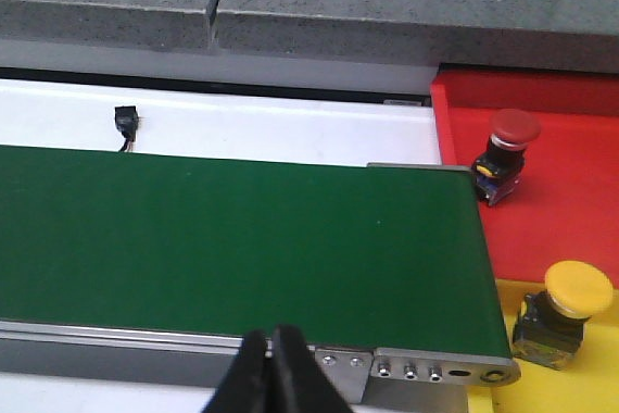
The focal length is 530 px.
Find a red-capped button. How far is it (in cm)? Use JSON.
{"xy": [514, 125], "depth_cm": 41.3}
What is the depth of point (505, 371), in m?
0.297
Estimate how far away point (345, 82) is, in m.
0.553
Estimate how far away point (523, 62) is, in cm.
49.6
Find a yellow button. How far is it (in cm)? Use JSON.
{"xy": [583, 291], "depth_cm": 31.6}
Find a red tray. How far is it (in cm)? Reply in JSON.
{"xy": [559, 215], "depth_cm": 45.3}
